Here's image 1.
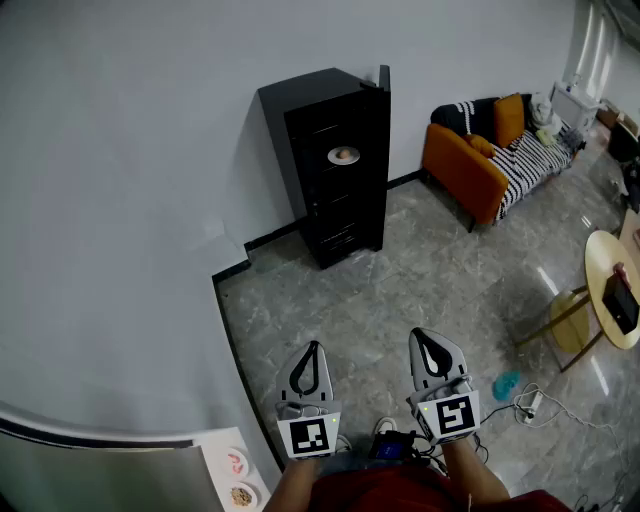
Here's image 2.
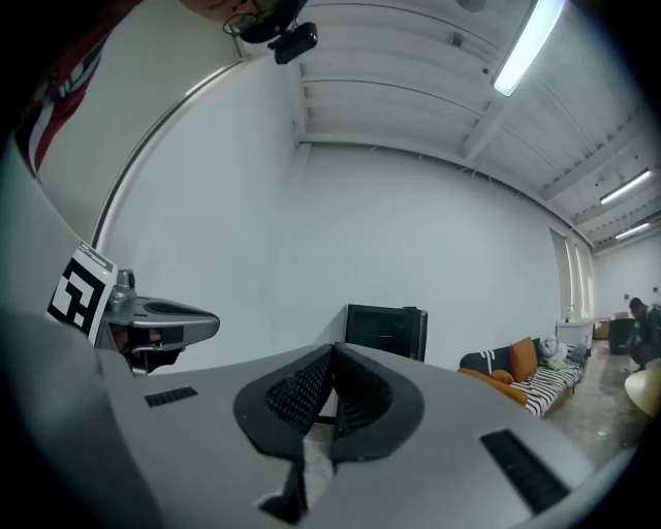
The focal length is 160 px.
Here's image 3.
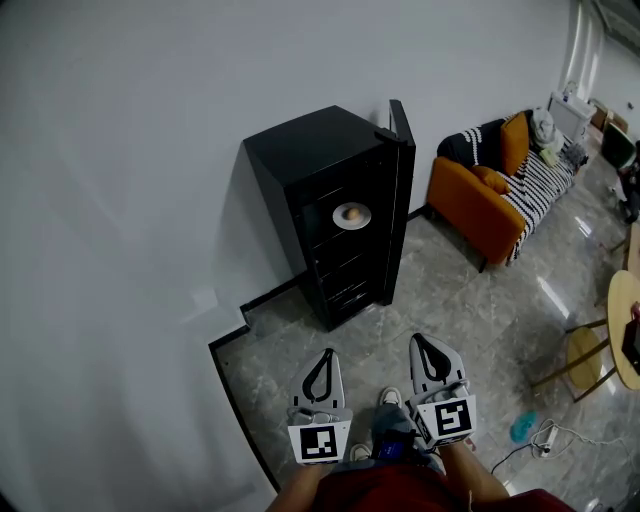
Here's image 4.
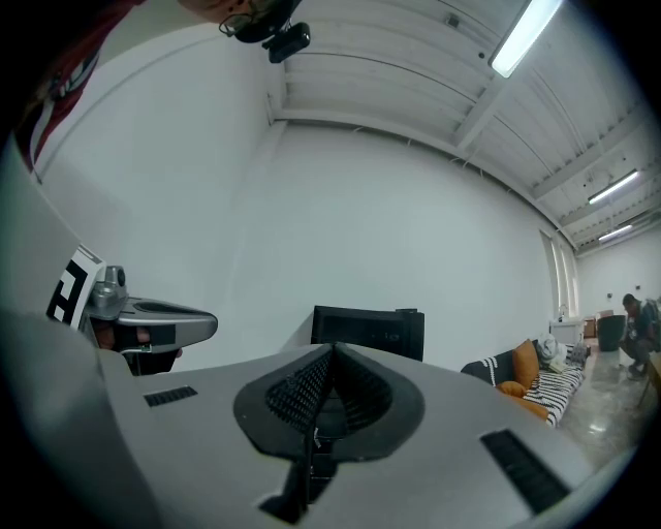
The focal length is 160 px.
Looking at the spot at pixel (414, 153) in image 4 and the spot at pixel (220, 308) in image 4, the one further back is the spot at pixel (414, 153) in image 4.
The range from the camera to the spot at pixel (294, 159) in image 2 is 5.4 ft.
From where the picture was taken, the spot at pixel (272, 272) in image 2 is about 4.5 ft away.
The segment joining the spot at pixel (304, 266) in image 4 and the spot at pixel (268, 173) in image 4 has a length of 2.9 ft.
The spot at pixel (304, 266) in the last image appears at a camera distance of 3.4 ft.
